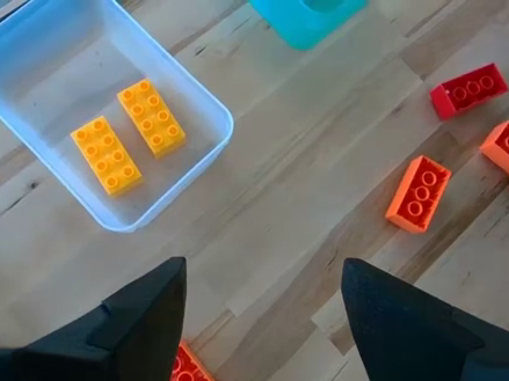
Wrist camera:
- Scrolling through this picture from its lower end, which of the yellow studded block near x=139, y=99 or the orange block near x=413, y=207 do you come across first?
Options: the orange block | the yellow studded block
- the orange block
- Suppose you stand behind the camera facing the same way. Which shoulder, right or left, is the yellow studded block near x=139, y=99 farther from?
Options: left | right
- right
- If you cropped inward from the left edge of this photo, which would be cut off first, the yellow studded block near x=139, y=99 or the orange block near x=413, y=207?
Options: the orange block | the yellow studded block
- the yellow studded block
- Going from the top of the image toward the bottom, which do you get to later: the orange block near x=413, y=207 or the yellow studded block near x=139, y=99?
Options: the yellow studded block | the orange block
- the orange block
